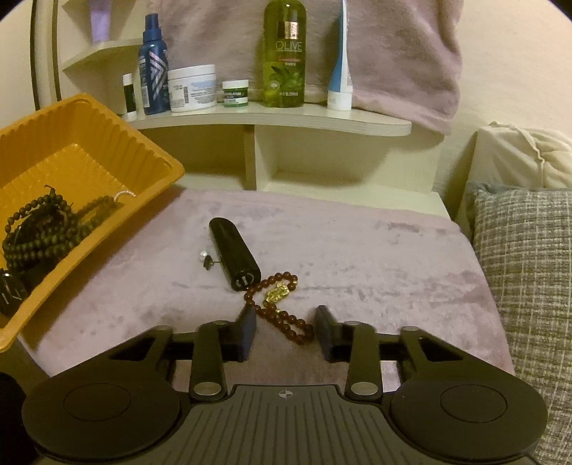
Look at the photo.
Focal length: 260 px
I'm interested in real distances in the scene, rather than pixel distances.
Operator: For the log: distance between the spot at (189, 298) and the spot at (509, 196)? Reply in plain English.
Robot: Roughly 12.0 in in a straight line.
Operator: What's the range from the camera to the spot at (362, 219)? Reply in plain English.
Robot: Estimated at 10.3 in.
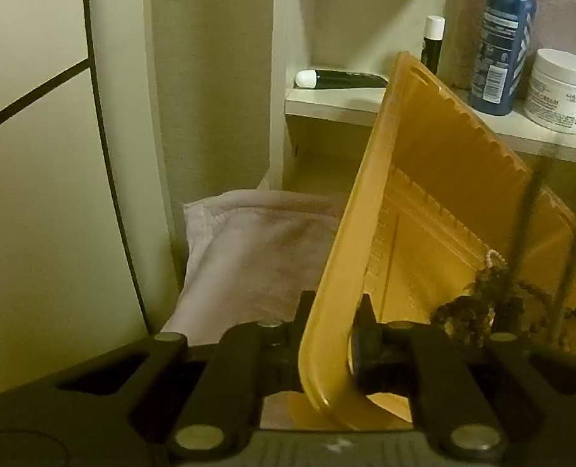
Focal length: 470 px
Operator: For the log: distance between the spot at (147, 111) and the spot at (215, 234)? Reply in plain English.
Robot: Roughly 6.6 in in a straight line.
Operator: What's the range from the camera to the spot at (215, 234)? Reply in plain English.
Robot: Estimated at 15.5 in.
